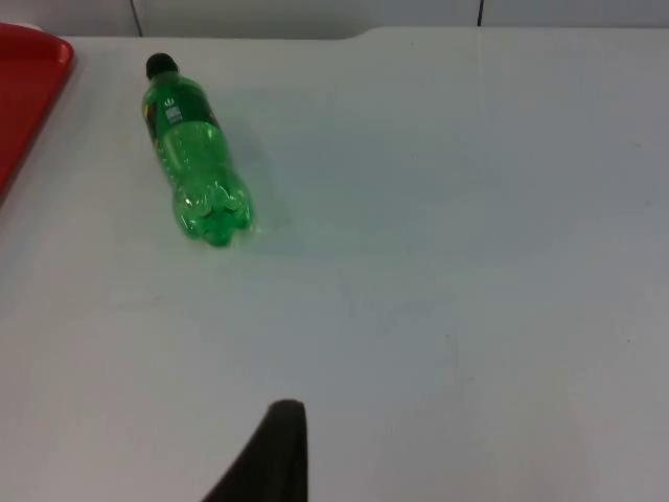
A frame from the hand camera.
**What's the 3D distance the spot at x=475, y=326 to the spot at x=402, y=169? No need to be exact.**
~18 cm

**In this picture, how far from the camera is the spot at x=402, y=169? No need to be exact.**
~58 cm

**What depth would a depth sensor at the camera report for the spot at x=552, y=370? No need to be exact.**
~44 cm

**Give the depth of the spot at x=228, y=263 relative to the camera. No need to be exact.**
~52 cm

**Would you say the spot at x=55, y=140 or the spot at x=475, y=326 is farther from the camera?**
the spot at x=55, y=140

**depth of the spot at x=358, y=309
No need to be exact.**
~48 cm

